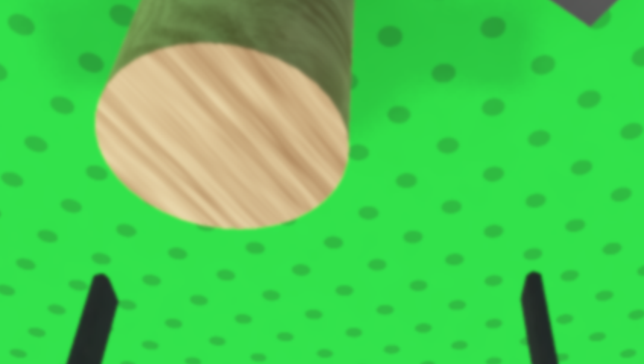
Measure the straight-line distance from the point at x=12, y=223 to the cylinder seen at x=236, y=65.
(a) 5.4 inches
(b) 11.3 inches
a
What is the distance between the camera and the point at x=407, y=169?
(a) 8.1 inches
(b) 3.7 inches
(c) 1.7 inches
a
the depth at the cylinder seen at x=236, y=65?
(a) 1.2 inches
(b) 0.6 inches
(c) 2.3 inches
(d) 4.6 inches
d
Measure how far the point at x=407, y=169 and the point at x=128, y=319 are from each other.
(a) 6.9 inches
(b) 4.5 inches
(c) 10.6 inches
b
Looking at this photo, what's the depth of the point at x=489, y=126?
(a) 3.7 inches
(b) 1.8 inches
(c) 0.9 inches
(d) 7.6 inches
d
